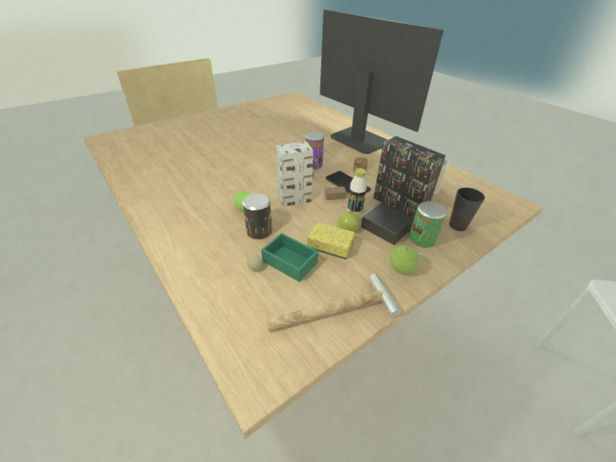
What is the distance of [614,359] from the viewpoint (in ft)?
5.065

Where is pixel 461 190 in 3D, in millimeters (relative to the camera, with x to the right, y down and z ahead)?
(439, -116, 937)

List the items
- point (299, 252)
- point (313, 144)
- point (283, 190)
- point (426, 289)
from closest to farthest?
point (426, 289) → point (299, 252) → point (283, 190) → point (313, 144)

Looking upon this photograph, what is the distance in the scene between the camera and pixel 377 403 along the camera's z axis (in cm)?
137.0

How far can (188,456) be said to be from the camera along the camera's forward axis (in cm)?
121.3

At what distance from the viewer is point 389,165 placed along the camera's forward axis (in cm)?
97.5

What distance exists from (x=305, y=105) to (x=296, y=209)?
90.5 centimetres

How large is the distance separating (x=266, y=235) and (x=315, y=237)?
0.465 feet

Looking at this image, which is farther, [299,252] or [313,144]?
[313,144]

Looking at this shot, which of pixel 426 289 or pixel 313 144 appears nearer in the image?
pixel 426 289

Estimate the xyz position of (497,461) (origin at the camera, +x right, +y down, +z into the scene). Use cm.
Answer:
(70.5, 86.0, 122.3)

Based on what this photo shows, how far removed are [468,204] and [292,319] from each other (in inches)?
22.47

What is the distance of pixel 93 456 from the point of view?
3.963 feet

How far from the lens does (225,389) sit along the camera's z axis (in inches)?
23.72

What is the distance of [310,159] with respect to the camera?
0.957m

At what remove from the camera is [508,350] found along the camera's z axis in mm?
1568

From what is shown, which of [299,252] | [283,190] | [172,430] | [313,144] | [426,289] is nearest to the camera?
[426,289]

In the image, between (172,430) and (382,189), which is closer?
(382,189)

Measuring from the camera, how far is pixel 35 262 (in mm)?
1933

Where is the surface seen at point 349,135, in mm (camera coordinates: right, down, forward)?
(183, -418, 1430)

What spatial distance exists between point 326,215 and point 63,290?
1633 mm

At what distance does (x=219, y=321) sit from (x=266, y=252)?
0.199m

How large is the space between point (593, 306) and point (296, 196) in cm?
182.6
